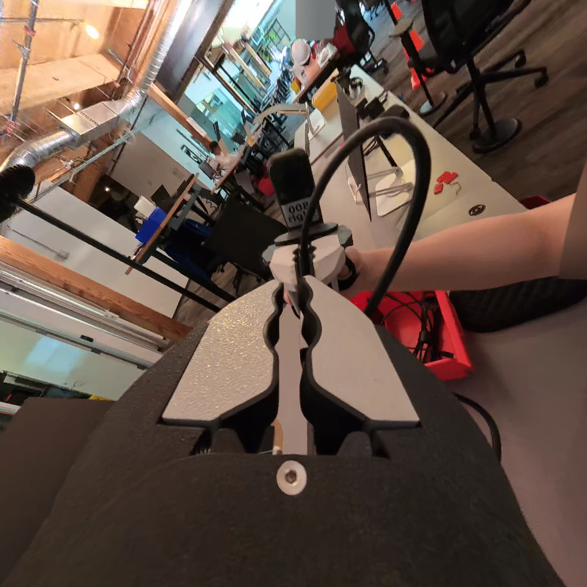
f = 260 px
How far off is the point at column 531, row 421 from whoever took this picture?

0.35 meters

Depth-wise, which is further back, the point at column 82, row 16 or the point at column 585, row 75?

the point at column 82, row 16

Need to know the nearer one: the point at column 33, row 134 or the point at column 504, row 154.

the point at column 504, row 154

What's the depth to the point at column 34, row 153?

3.23 meters

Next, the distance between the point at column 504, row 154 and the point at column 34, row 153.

4.88 meters

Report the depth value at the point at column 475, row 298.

0.48 meters

